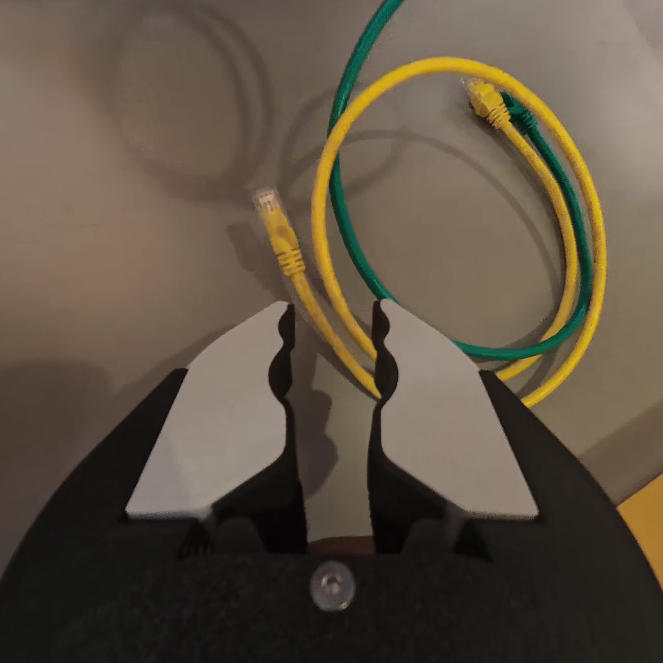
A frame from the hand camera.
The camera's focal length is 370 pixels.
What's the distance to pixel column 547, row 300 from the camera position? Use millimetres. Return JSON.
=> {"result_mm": 221}
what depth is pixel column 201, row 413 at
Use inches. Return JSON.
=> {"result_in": 3.2}
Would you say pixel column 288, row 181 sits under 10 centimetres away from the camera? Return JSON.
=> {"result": false}
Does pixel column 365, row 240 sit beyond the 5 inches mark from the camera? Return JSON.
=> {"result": true}
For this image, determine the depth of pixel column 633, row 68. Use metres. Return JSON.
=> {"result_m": 0.275}
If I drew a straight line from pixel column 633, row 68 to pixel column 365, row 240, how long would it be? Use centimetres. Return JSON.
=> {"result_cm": 26.5}
